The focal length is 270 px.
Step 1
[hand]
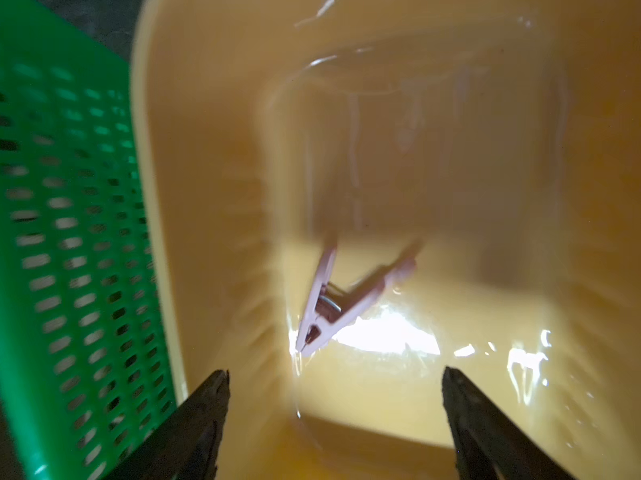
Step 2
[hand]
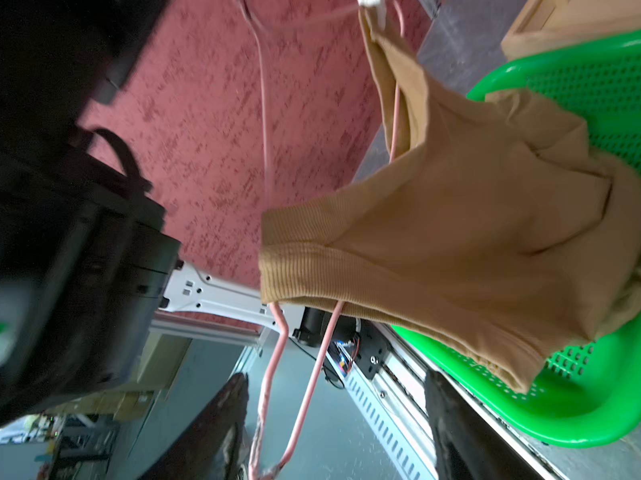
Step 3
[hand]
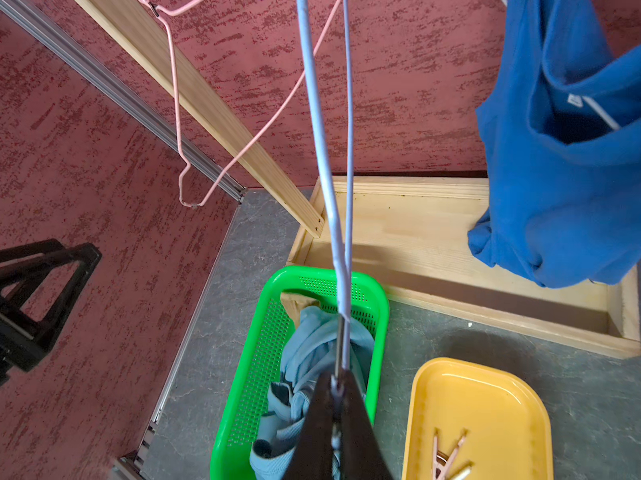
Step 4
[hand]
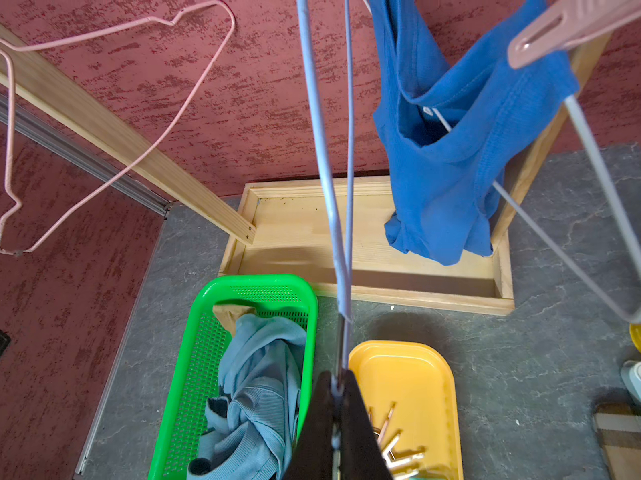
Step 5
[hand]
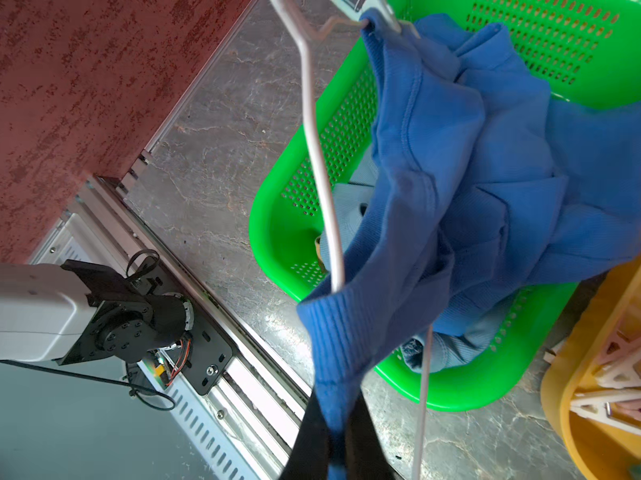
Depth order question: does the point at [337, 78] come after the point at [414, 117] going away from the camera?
yes
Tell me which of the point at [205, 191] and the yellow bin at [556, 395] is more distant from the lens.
the point at [205, 191]
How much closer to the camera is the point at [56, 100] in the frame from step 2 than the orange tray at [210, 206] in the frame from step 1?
3.8 centimeters
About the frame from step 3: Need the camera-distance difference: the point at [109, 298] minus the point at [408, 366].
17.8 centimeters
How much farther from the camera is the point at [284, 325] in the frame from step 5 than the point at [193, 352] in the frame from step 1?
24.1 centimeters
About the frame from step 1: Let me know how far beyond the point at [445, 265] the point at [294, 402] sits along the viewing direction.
3.7 centimeters
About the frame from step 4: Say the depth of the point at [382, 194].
59.6 centimeters
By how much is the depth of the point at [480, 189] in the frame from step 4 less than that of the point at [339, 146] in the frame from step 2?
56.4 centimeters
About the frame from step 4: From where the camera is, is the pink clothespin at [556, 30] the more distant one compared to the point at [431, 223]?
no
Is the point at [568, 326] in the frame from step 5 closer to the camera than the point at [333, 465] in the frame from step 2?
yes
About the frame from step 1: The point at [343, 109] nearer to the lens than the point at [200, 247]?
no
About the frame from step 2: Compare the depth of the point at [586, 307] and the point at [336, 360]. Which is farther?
the point at [336, 360]
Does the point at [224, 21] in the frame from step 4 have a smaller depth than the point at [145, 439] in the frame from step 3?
yes
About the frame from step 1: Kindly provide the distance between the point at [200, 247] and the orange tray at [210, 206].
1.6 centimeters
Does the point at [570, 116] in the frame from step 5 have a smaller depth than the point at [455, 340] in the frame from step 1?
no
